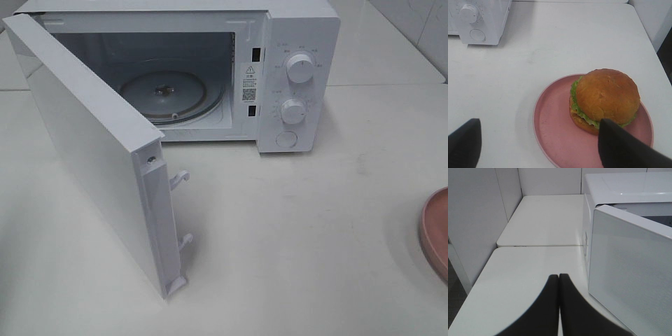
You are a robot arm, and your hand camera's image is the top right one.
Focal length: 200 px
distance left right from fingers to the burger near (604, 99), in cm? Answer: Right by 10.4 centimetres
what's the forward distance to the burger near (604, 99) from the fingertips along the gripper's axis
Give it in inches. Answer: Around 7.2 inches
